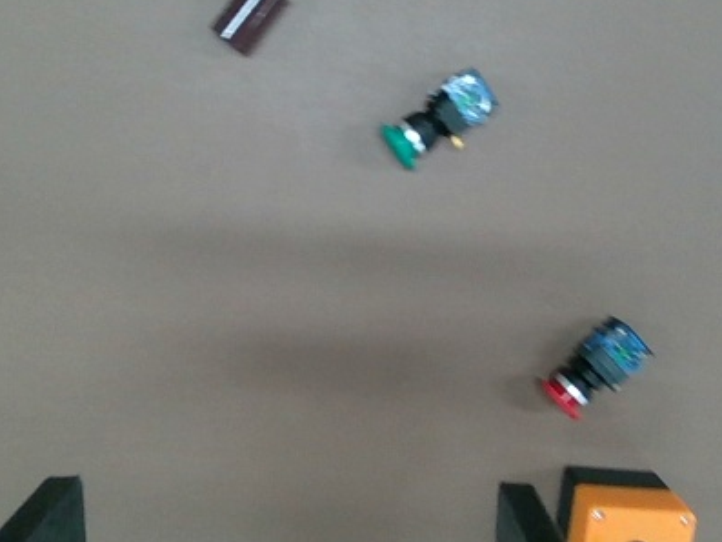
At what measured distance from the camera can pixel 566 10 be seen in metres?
0.499

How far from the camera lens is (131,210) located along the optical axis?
1.712 ft

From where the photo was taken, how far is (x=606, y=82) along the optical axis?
510mm

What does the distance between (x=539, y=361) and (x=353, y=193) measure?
194mm

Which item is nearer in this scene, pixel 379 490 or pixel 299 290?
pixel 299 290

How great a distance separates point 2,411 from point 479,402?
377mm

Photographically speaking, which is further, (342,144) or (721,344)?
(721,344)

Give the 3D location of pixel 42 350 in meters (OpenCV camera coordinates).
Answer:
(-0.248, 0.061, 0.543)

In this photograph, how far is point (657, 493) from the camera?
542mm

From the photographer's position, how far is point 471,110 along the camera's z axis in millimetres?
486

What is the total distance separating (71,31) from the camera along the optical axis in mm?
494

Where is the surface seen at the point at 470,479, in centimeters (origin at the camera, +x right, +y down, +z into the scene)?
(8.7, 16.6, 57.3)

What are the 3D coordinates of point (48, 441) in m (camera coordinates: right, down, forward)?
(-0.250, 0.136, 0.559)

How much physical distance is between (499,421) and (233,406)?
0.687ft

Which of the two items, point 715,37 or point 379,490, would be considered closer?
point 715,37

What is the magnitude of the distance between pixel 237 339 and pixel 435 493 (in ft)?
0.664

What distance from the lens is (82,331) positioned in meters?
0.541

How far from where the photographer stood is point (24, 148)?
0.510 m

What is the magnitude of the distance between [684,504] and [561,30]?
1.277 feet

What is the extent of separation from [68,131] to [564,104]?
1.199 feet

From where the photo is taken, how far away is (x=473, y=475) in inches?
22.53
